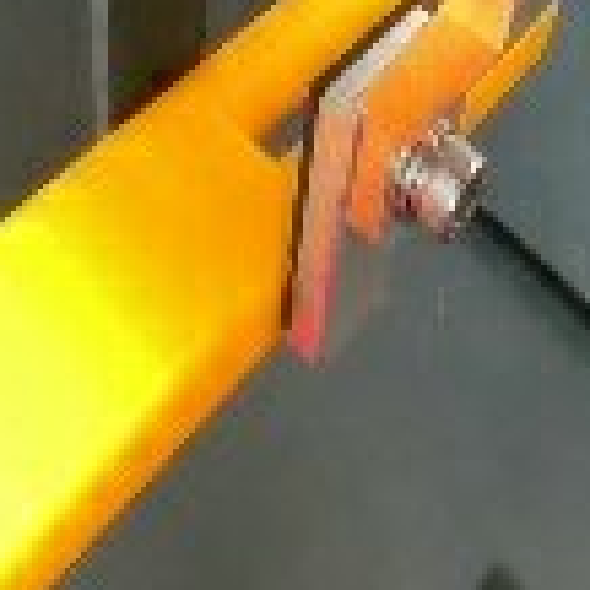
From the lens, point (83, 484) is about 4.5 inches away.
The estimated distance from point (473, 240) to point (197, 403) is 11.2 inches.
Comparing point (522, 516) with point (105, 354), the nearer to the camera is point (105, 354).
